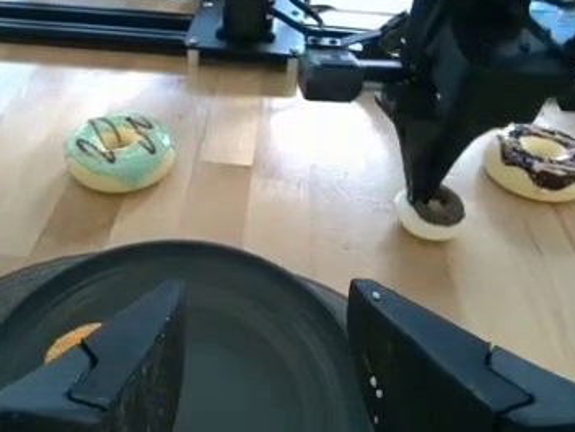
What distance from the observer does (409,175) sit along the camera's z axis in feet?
1.23

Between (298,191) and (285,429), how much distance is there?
0.662ft

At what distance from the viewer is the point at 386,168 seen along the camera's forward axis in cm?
45.7

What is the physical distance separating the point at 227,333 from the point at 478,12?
0.732 feet

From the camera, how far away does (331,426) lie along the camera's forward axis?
0.26m

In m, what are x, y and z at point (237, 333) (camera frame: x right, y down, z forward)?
(-0.030, 0.067, 0.300)

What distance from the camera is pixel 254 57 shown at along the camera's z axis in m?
0.56

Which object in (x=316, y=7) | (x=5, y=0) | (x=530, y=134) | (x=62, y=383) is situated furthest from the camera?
(x=316, y=7)

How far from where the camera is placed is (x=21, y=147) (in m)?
0.42

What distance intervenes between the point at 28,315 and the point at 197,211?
148 mm

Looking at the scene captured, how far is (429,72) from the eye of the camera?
0.32 m

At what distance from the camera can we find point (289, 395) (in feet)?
0.90

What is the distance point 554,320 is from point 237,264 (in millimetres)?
203

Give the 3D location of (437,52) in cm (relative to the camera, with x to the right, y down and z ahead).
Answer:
(8.3, -9.1, 30.7)

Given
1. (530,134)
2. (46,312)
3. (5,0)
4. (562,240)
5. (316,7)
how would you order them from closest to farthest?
(46,312) → (562,240) → (530,134) → (5,0) → (316,7)

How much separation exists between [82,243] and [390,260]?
0.21 m

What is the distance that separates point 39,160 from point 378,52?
0.37 m

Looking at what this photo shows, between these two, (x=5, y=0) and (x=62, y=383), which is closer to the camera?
(x=62, y=383)

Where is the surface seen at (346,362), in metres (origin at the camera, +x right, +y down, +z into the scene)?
(0.029, 0.076, 0.278)

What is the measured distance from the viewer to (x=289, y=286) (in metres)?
0.31

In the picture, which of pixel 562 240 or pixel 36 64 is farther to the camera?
pixel 36 64

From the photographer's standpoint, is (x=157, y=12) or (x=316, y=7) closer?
(x=157, y=12)

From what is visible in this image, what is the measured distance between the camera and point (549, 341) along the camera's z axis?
13.33 inches
